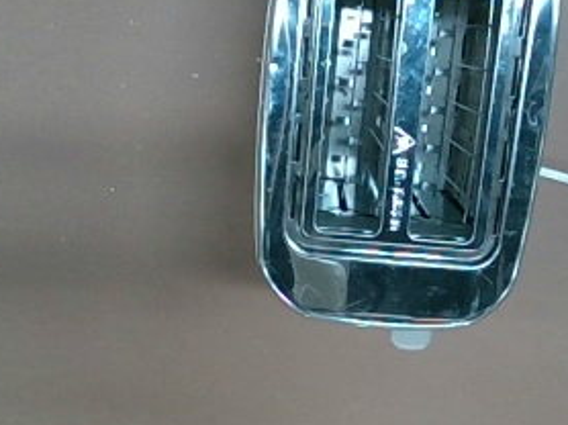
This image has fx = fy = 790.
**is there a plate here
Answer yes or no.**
no

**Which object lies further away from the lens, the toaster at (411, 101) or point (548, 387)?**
point (548, 387)

